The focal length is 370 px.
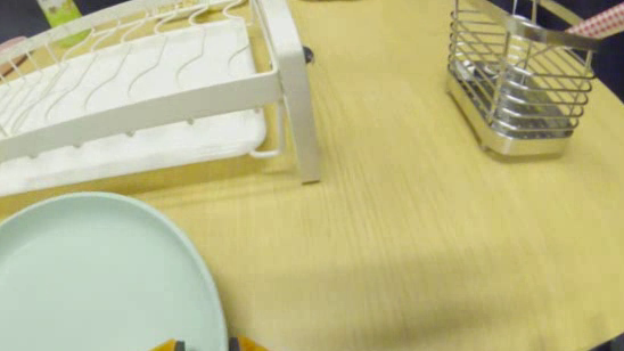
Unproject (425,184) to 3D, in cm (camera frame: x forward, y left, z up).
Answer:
(21.5, -6.9, -0.5)

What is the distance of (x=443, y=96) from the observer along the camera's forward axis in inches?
11.09

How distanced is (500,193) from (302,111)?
13.7 centimetres

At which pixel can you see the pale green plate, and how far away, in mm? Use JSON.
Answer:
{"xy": [41, 317], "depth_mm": 145}

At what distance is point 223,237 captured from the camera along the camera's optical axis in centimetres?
19.0

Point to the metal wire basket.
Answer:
(519, 82)

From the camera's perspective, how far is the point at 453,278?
0.169 metres

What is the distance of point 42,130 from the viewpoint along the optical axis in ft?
0.497

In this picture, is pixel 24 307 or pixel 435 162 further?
pixel 435 162

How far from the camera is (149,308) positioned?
15.0 centimetres

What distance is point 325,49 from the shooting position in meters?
0.351

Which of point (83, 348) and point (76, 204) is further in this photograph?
point (76, 204)

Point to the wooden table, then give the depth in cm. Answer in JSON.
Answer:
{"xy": [440, 260], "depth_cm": 17.7}

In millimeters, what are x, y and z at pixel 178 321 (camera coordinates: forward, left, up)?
(143, 57, -75)

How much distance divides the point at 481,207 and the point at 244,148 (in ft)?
0.477

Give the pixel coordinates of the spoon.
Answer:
(616, 17)

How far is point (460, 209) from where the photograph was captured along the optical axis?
0.201 metres

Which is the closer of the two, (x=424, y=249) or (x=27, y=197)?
(x=424, y=249)

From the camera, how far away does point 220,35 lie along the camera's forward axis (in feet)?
1.218

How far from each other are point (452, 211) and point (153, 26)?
495mm

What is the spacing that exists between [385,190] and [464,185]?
0.173ft

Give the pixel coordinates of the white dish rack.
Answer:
[109,100]
